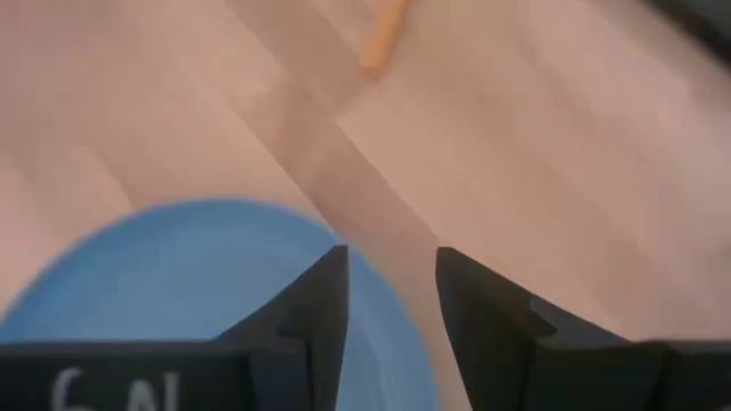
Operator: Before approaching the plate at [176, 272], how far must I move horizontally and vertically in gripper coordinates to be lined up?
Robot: To line the gripper up with the plate at [176, 272] in its own frame, it should move 12.9 cm left and 6.4 cm down.
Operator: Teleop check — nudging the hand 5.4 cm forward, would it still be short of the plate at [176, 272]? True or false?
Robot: true
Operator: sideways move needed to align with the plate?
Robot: The lateral shift required before the jaws line up with the plate is 12.9 cm left.
